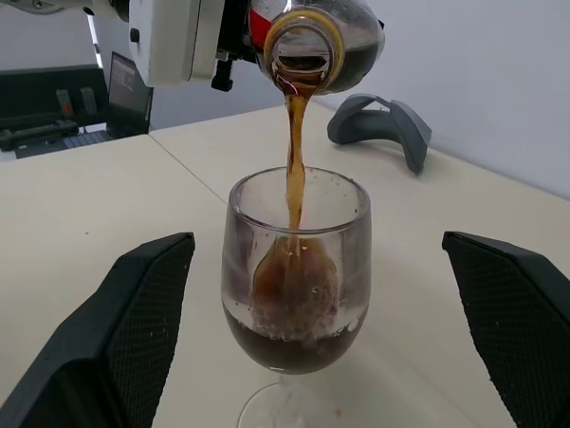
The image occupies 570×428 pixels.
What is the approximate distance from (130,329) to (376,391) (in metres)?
0.241

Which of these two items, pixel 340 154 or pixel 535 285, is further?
pixel 340 154

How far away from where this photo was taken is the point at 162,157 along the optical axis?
1.904ft

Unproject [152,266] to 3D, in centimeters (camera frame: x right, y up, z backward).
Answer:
(-2.6, -1.0, -7.3)

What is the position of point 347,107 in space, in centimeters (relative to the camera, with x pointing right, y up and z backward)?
(9.4, 16.0, -56.0)

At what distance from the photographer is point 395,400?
25.6 cm

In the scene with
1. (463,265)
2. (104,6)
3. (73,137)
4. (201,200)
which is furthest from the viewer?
(73,137)

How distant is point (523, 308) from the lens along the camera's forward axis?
71mm

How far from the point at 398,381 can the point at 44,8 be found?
0.327 meters

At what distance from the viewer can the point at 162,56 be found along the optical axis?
0.427 feet

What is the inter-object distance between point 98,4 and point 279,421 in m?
0.267

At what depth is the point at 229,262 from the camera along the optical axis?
16.0 cm

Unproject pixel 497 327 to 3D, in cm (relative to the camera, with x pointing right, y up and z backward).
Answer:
(4.5, -2.4, -7.9)

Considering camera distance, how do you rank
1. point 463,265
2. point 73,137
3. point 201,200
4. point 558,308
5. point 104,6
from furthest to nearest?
point 73,137, point 201,200, point 104,6, point 463,265, point 558,308

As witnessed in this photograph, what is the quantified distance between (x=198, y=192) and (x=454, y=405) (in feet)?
1.200

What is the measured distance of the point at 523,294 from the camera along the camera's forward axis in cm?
7.1

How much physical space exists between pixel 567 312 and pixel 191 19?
0.133 metres

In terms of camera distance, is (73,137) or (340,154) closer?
(340,154)

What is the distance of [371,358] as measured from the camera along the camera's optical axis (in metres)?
0.283

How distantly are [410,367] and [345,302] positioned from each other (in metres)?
0.161

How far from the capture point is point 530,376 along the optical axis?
69 millimetres

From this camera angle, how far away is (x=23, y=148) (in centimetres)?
90.5

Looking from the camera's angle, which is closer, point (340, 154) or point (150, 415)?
point (150, 415)
